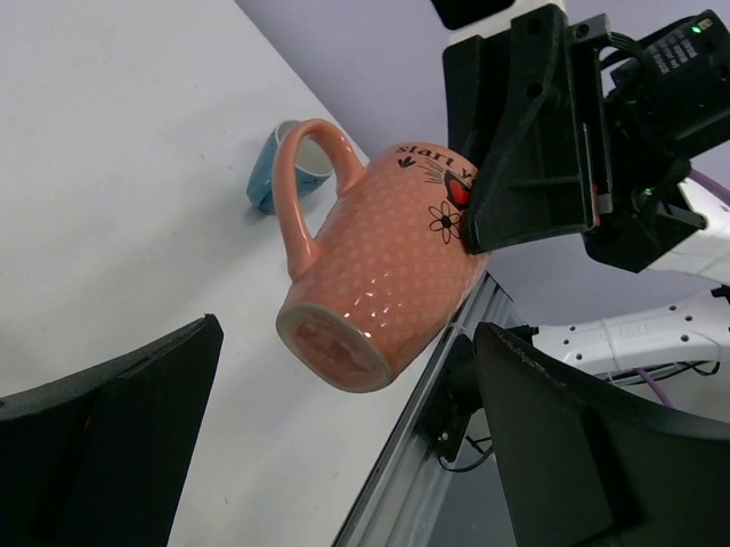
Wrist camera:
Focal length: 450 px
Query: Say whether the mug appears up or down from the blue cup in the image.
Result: down
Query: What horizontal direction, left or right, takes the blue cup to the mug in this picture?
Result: right
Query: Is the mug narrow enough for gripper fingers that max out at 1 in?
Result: no
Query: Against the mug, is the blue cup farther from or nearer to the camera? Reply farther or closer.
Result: farther
